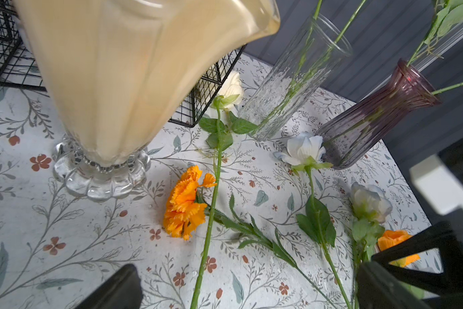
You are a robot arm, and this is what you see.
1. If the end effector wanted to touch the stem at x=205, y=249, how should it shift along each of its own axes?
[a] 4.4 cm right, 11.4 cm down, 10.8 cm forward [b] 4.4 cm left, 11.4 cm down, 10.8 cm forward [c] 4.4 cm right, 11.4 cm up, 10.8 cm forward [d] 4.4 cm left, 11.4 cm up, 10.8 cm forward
b
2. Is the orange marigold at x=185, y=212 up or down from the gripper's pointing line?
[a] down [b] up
a
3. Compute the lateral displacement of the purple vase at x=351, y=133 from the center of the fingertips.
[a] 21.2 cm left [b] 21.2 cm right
b
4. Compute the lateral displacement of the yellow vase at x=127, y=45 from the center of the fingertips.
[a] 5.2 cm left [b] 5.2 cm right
a
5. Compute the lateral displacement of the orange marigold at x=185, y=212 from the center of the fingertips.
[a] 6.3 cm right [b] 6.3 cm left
b
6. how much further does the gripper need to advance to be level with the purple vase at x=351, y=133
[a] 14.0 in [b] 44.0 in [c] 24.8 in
a
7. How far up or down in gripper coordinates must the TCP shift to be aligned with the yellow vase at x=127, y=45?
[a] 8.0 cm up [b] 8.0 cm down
a
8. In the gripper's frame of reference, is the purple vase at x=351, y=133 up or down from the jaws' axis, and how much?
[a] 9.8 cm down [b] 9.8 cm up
a
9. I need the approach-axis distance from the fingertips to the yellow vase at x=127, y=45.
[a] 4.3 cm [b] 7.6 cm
a
